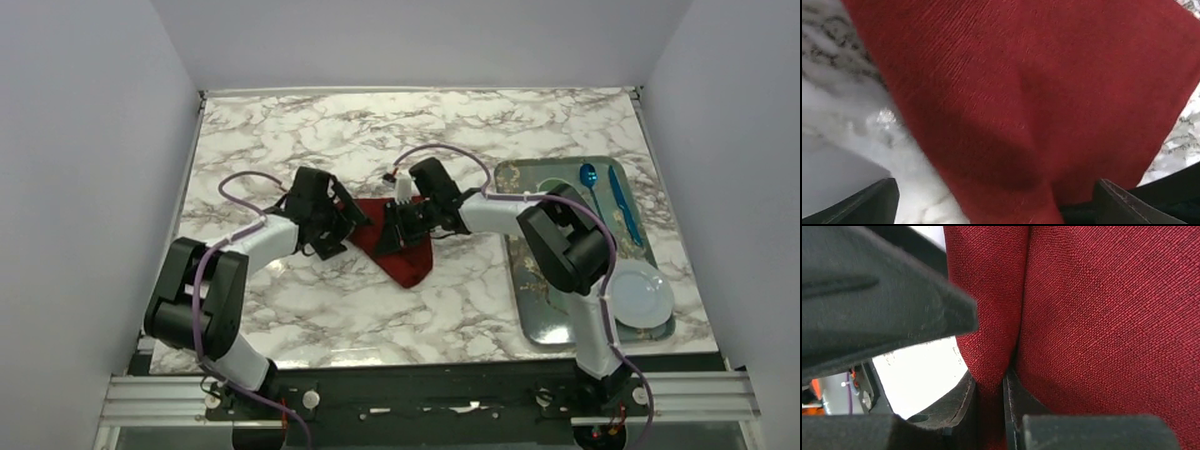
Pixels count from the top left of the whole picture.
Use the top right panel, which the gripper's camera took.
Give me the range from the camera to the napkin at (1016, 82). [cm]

15.2

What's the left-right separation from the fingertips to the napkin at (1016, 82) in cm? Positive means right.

0.9

